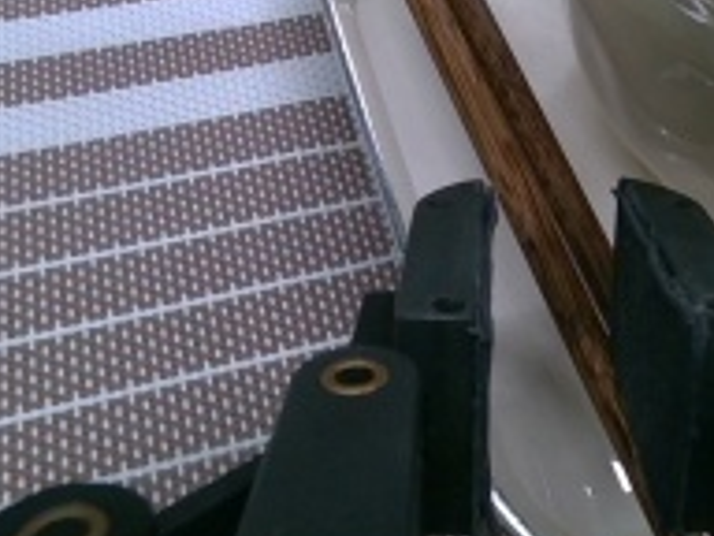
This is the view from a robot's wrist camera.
**Question:** Taking depth into account, what's the distance between the spot at pixel [202, 184] and the spot at pixel [72, 318]?
**Answer:** about 1.2 inches

**Question:** Out of the spot at pixel [72, 318] and the spot at pixel [712, 109], which one is the farther away?
**Answer:** the spot at pixel [72, 318]

**Question:** The spot at pixel [202, 184] is how far from the camera?
**Answer:** about 5.9 inches

**Question:** Which sits further from the lens, the spot at pixel [626, 281] or the spot at pixel [195, 444]?
**Answer:** the spot at pixel [195, 444]

**Question:** I'd like the distance from the camera to the spot at pixel [336, 147].
**Answer:** about 6.0 inches

**Question:** The spot at pixel [202, 251]: less than 4 inches from camera? Yes or no?
**Answer:** no

**Question:** How far is the spot at pixel [195, 444] to the spot at pixel [336, 147]?
**Answer:** about 2.3 inches

